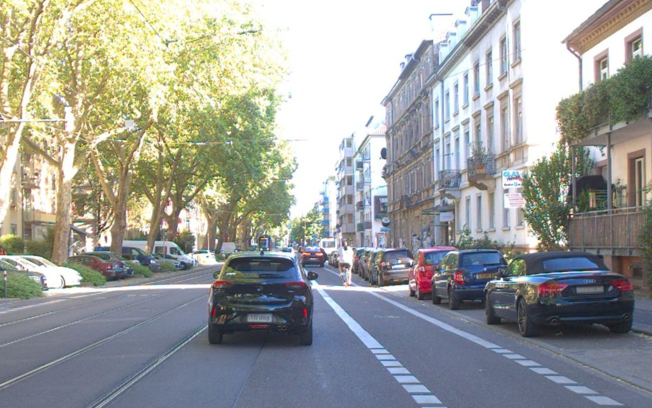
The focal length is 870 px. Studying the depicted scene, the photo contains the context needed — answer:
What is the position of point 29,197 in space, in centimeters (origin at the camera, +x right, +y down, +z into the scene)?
(-2512, -55, 7317)

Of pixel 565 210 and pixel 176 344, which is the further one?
pixel 565 210

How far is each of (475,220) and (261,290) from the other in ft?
120

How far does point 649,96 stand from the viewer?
21677 millimetres

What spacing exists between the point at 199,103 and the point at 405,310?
23.2 metres

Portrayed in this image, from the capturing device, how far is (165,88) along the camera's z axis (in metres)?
43.0

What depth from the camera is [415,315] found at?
68.0 ft

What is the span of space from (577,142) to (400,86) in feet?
168

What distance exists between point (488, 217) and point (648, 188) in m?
23.4

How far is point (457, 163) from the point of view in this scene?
177 feet

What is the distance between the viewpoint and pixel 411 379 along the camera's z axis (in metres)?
10.3

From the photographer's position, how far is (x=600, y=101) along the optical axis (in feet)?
80.3

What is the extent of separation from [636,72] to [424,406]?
1575cm

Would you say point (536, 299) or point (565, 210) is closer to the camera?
point (536, 299)

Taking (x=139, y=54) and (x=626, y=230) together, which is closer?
(x=626, y=230)

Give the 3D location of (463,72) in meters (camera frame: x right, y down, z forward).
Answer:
(7.99, -7.30, 51.44)

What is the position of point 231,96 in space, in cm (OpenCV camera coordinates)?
(-532, -571, 4896)

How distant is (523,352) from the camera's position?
1298cm

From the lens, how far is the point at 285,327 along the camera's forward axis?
1333 cm

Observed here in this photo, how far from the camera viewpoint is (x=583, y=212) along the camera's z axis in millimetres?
26368

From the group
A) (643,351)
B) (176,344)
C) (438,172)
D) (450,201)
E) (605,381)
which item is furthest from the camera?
(438,172)

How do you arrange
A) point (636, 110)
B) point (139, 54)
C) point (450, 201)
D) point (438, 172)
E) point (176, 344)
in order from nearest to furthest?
point (176, 344) < point (636, 110) < point (139, 54) < point (450, 201) < point (438, 172)

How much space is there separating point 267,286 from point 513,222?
93.2 ft
